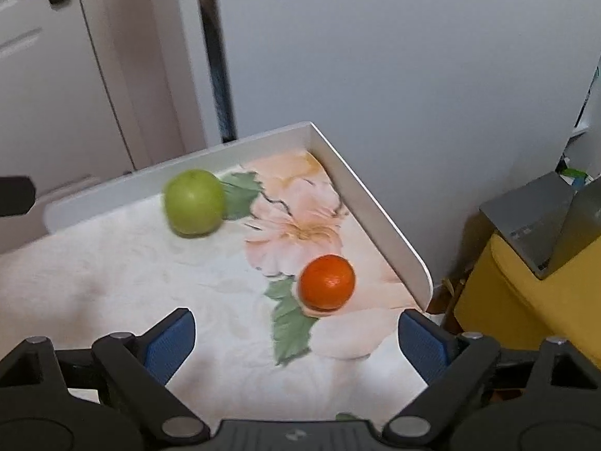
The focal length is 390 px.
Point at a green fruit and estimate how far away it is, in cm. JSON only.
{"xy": [192, 197], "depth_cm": 29.5}
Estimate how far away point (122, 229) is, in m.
0.33
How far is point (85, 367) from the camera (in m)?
0.08
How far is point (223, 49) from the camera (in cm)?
35.0
